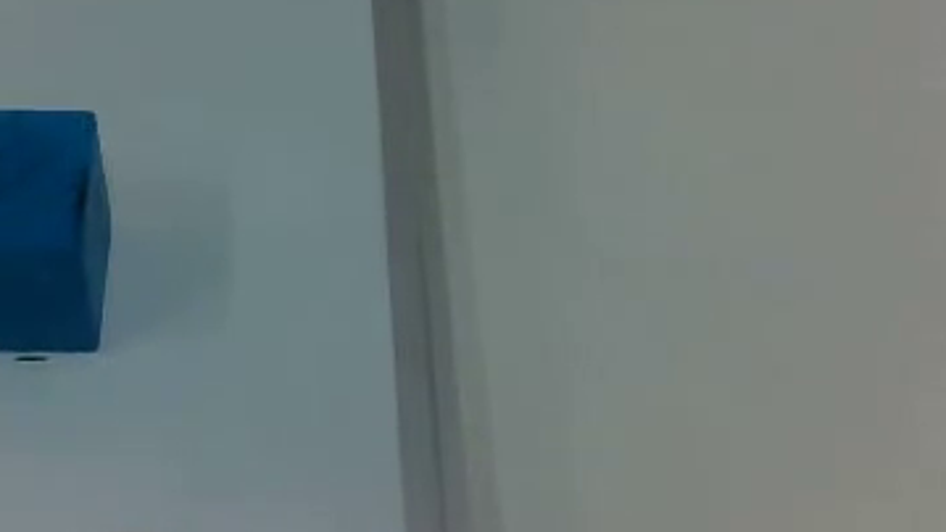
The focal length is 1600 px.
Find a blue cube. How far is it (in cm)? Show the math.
Location: (9, 206)
Edges: (2, 351), (8, 112)
Span in pixels = √((8 − 2)² + (351 − 112)²) = 239 px
Physical span ≈ 6.6 cm
Depth = focal length × physical span / span in pixels = 1600 × 6.6 / 239 = 44.2 cm
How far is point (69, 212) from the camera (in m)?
0.417
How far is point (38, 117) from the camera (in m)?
0.438
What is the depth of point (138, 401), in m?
0.437
